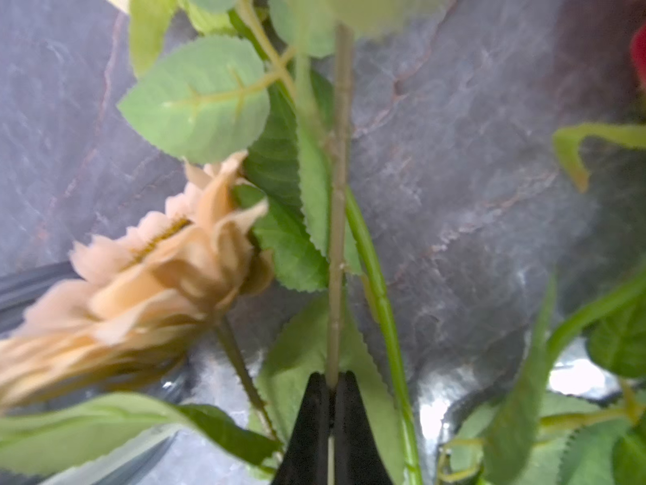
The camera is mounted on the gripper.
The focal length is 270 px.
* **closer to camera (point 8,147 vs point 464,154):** point 464,154
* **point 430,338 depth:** 9.7 centimetres
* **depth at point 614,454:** 7.9 centimetres
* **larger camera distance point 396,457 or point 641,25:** point 396,457
